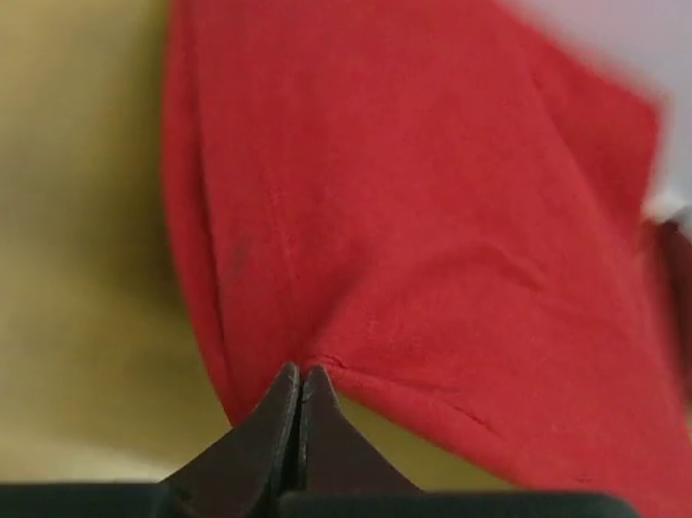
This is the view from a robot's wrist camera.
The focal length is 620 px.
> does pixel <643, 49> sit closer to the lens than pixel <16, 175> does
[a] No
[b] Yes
[a] No
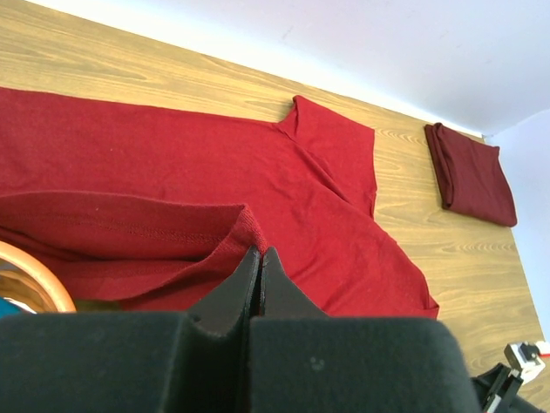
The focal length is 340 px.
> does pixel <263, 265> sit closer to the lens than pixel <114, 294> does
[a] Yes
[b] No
[a] Yes
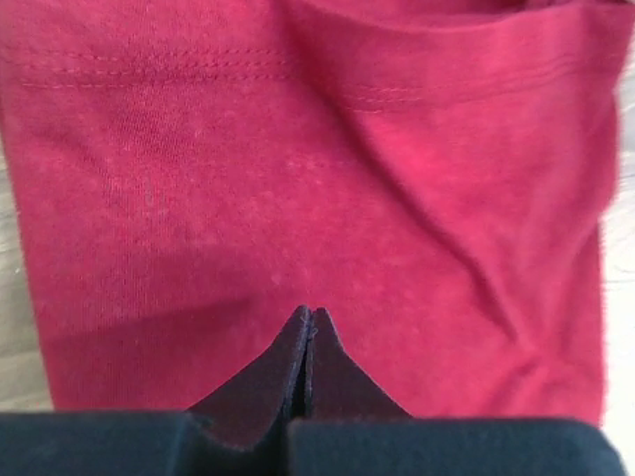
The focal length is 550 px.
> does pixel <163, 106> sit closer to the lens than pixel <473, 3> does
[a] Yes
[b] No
[a] Yes
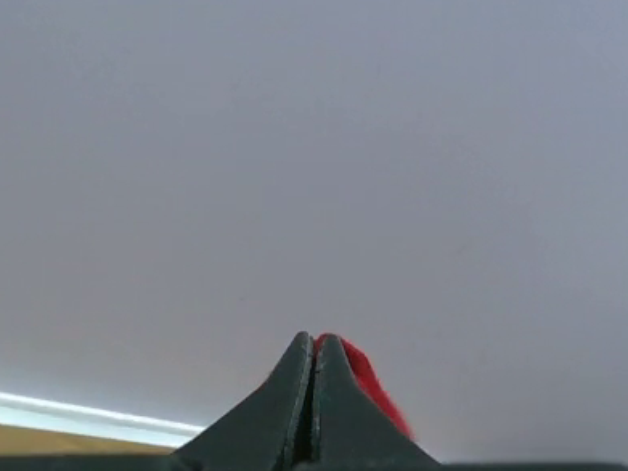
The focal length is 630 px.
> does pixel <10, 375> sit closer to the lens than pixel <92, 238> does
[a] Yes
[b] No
[b] No
